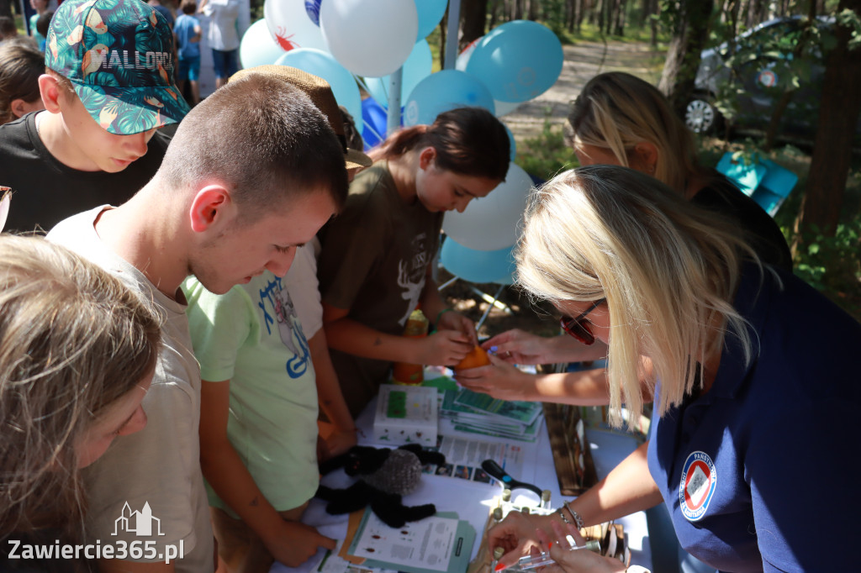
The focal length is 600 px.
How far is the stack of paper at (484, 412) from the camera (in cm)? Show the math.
Edge pixels: (440, 406), (537, 425)
Actual size ≈ 34.7 cm
Size in pixels = sqrt((537 - 440)^2 + (425 - 406)^2) = 99 px
Distance = focal length * actual size / size in pixels = 600 * 34.7 / 99 = 210.3 cm
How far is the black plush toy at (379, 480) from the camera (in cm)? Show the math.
Edge pixels: (319, 465), (444, 464)
Actual size ≈ 35.5 cm
Size in pixels = sqrt((444 - 319)^2 + (465 - 464)^2) = 125 px
Distance = focal length * actual size / size in pixels = 600 * 35.5 / 125 = 170.4 cm
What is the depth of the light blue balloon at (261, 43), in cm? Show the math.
Edge pixels: (251, 25), (274, 64)
Actual size ≈ 25.5 cm
Size in pixels = sqrt((274 - 251)^2 + (64 - 25)^2) = 45 px
Distance = focal length * actual size / size in pixels = 600 * 25.5 / 45 = 340.0 cm
